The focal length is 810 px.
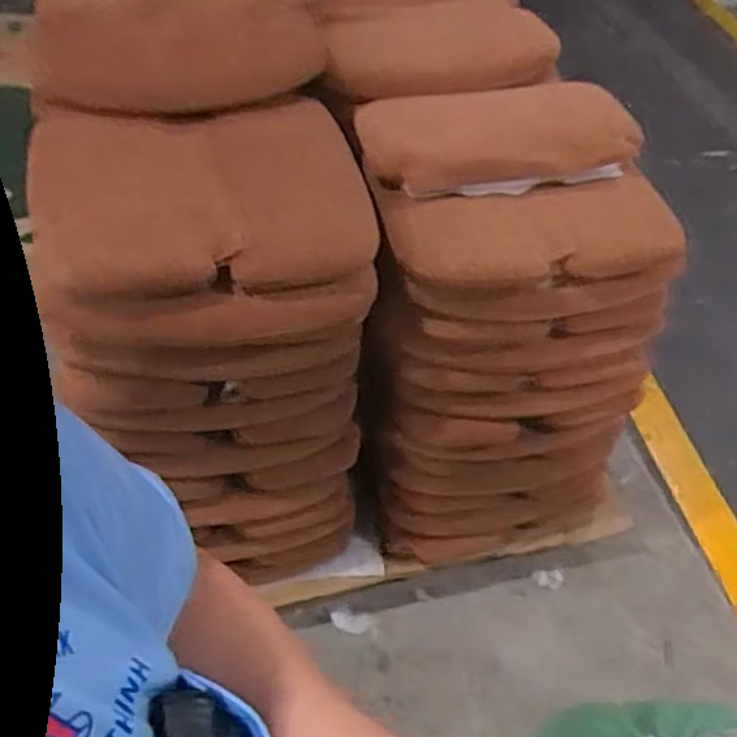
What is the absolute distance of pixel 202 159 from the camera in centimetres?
114.7

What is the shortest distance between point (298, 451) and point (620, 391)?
0.541 m

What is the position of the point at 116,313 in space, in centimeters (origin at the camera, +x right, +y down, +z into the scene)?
(-30.5, -6.7, 98.5)

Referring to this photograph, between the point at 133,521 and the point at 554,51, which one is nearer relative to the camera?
the point at 133,521

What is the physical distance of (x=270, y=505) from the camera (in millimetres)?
1318

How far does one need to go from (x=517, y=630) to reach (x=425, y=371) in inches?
25.31

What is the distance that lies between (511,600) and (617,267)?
77.3 cm

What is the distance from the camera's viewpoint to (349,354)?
3.799 ft

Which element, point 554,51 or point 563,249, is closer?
point 563,249

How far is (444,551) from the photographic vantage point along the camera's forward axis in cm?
152.3

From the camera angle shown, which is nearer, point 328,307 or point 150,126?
point 328,307

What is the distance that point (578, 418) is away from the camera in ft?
4.494

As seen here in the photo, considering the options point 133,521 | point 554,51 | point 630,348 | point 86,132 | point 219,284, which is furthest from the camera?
point 554,51

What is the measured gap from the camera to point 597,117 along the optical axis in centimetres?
125.3

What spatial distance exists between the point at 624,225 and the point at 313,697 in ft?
3.120

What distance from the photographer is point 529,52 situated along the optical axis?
4.539ft

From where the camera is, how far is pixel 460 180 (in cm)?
123.0

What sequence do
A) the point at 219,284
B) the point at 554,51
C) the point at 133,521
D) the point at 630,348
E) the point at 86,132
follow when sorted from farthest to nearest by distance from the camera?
the point at 554,51
the point at 630,348
the point at 86,132
the point at 219,284
the point at 133,521

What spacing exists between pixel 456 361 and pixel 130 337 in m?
0.476

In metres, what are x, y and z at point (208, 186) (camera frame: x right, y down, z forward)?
(-0.217, -0.247, 1.110)

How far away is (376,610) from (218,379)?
712mm

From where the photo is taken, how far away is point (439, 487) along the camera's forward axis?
142.9cm

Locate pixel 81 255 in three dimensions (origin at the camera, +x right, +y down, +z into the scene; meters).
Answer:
(-0.339, -0.133, 0.965)
